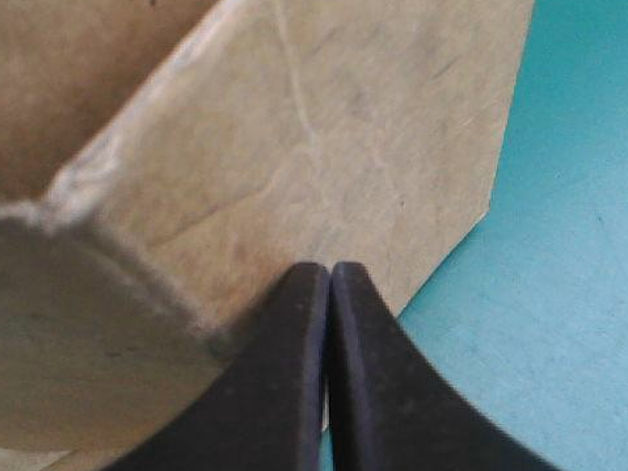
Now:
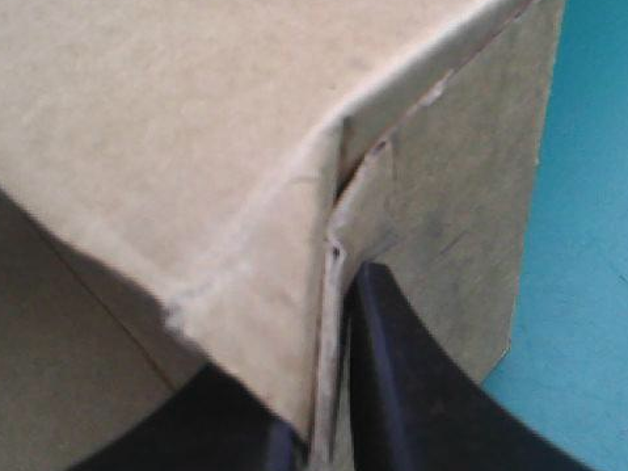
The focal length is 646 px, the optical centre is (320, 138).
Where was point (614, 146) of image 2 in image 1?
[603, 92]
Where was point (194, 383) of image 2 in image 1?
on the gripper
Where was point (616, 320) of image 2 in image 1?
[551, 256]
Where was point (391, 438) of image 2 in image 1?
on the gripper
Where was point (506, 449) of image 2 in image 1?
on the gripper
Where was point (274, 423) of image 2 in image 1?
on the gripper
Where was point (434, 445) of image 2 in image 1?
on the gripper
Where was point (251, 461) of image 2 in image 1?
on the gripper
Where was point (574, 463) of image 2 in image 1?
on the gripper
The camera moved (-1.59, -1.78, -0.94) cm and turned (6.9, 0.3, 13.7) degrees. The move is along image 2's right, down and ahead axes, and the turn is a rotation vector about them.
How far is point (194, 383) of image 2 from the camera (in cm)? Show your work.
Match in image 1: it moves with the camera, so can't triangulate
Estimated depth: about 7.9 cm
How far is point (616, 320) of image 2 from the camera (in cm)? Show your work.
Match in image 1: (551, 256)
Lens distortion: small
Without the rotation = (551, 256) rotated by (-6.9, -0.3, -13.7) degrees = (584, 278)
Shift in y = 278 - 320 = -42 px
Pixels from centre = 278 - 138 = 140 px
Depth = (focal length * move down - pixels from centre * move ahead) / shift = (646 * (-1.78) - 140 * (-0.94)) / (-42) = (-1149.88 - (-131.6)) / (-42) = -1018.28 / (-42) = 24.2 cm
